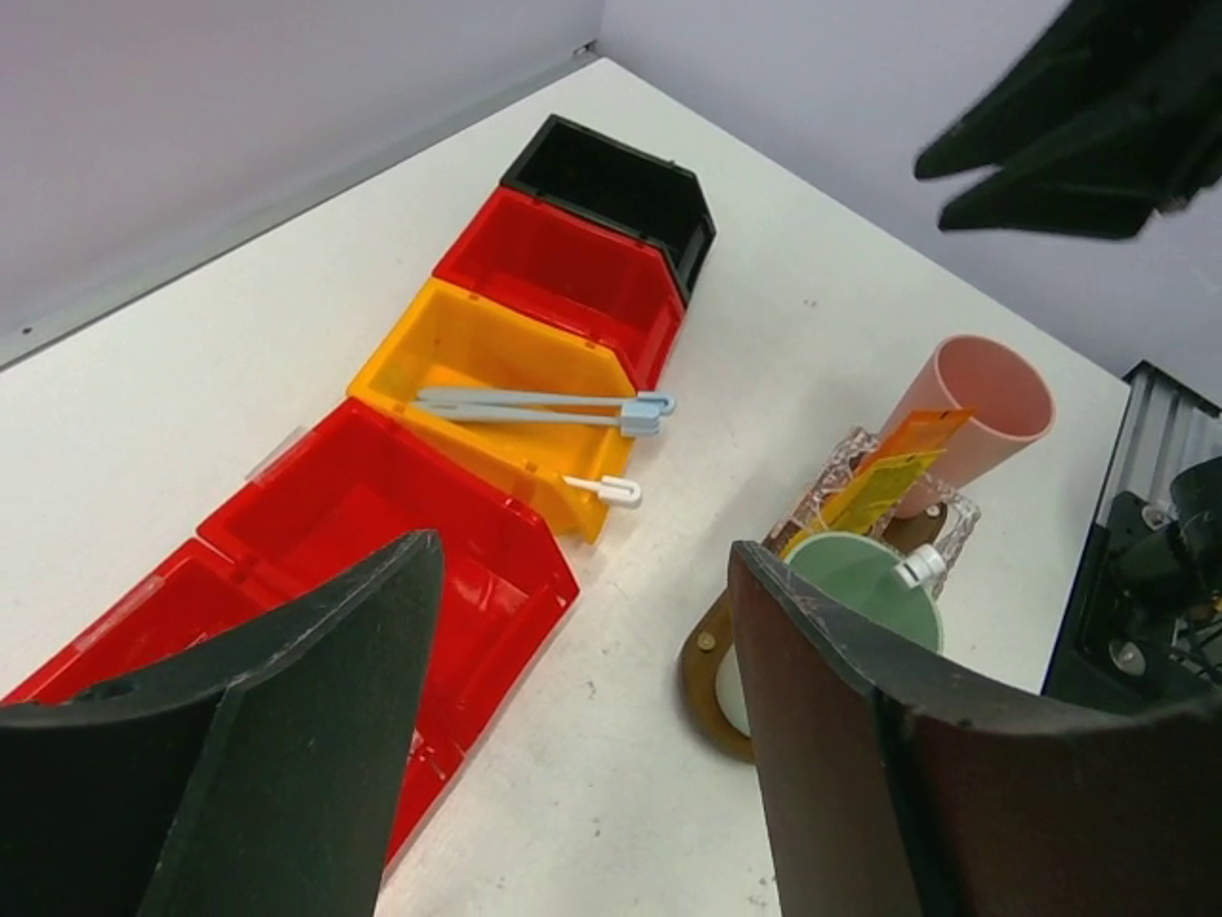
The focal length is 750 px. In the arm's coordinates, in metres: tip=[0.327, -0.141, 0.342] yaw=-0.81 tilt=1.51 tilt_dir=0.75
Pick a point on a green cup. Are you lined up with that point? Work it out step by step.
Green cup: at (846, 564)
Going straight down, the gripper lands at: (462, 839)
Offset right in the picture ~ 0.179 m
Offset up in the picture ~ 0.123 m
Picture right, in the arm's axes = (cos(yaw), sin(yaw)) = (cos(-0.81), sin(-0.81)) = (0.689, -0.724)
Picture up, in the arm's axes = (-sin(yaw), cos(yaw)) = (0.724, 0.689)
Move = offset right * picture right + offset up * picture up = 0.179 * (0.689, -0.724) + 0.123 * (0.724, 0.689) = (0.212, -0.045) m
New position = tip + move = (0.327, -0.141) + (0.212, -0.045) = (0.539, -0.186) m
Length of the move = sqrt(0.212**2 + (-0.045)**2) = 0.217 m
Lined up (within 0.02 m)? 0.217 >= 0.02, so no
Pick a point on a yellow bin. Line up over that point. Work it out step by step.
Yellow bin: at (455, 339)
Going straight down, the gripper lands at: (462, 839)
Offset right in the picture ~ -0.050 m
Offset up in the picture ~ 0.327 m
Picture right, in the arm's axes = (cos(yaw), sin(yaw)) = (cos(-0.81), sin(-0.81)) = (0.689, -0.724)
Picture up, in the arm's axes = (-sin(yaw), cos(yaw)) = (0.724, 0.689)
Move = offset right * picture right + offset up * picture up = -0.050 * (0.689, -0.724) + 0.327 * (0.724, 0.689) = (0.202, 0.262) m
New position = tip + move = (0.327, -0.141) + (0.202, 0.262) = (0.529, 0.121) m
Length of the move = sqrt(0.202**2 + 0.262**2) = 0.331 m
Lined up before the move (within 0.02 m)? 0.331 >= 0.02, so no
